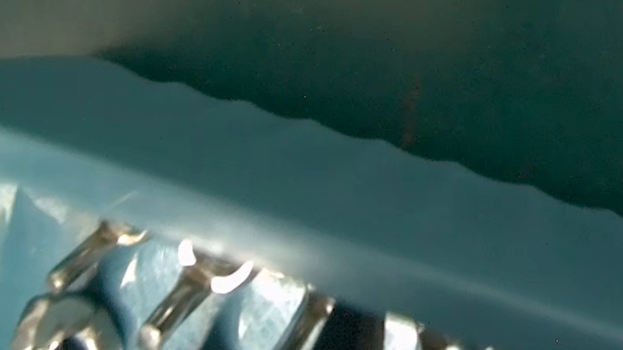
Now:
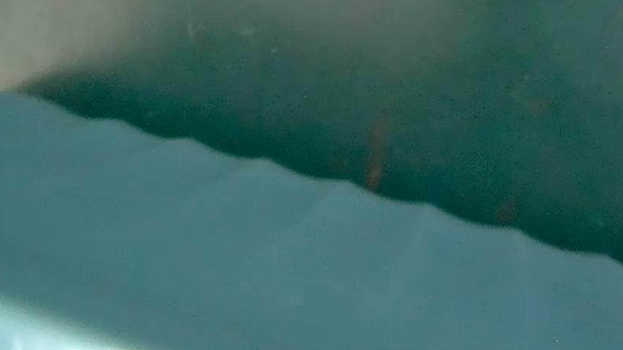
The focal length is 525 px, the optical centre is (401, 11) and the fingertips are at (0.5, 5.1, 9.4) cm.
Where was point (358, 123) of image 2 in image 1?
[391, 92]
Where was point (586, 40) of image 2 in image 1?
[596, 24]
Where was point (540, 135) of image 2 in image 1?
[553, 107]
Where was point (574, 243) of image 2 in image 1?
[581, 201]
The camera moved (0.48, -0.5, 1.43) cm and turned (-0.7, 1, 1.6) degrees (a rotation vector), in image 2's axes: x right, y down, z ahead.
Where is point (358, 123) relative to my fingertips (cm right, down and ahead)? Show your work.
Same point in image 1: (391, 92)
Lens distortion: small
Without the rotation = (391, 92) rotated by (0.7, -1, -1.6) degrees = (384, 86)
Parallax in y = 86 − 123 = -37 px
Pixels from centre = 86 − 11 = 75 px
Depth = (focal length × move down − pixels from centre × move ahead) ÷ parallax = (525 × (-0.5) − 75 × 1.43) ÷ (-37) = (-262.5 − 107.25) ÷ (-37) = -369.75 ÷ (-37) = 10.0 cm
Right of the camera = (x − centre x) × depth ÷ focal length = (358 − 401) × 10.0 ÷ 525 = -0.8 cm
Down from the camera = (y − centre y) × depth ÷ focal length = (123 − 11) × 10.0 ÷ 525 = 2.1 cm
Offset = (right, down, depth) − fingertips = (-0.8, 2.1, 10.0) − (0.5, 5.1, 9.4) = (-1.3, -3.0, 0.6) cm
Between the fingers? no
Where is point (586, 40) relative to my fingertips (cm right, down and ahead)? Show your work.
Same point in image 1: (596, 24)
Lens distortion: small
Without the rotation = (596, 24) rotated by (0.7, -1, -1.6) degrees = (586, 12)
Parallax in y = 12 − 40 = -28 px
Pixels from centre = 12 − 11 = 1 px
Depth = (focal length × move down − pixels from centre × move ahead) ÷ parallax = (525 × (-0.5) − 1 × 1.43) ÷ (-28) = (-262.5 − 1.43) ÷ (-28) = -263.93 ÷ (-28) = 9.4 cm
Right of the camera = (x − centre x) × depth ÷ focal length = (586 − 401) × 9.4 ÷ 525 = 3.3 cm
Down from the camera = (y − centre y) × depth ÷ focal length = (40 − 11) × 9.4 ÷ 525 = 0.5 cm
Offset = (right, down, depth) − fingertips = (3.3, 0.5, 9.4) − (0.5, 5.1, 9.4) = (2.8, -4.6, 0.0) cm
Between the fingers? no
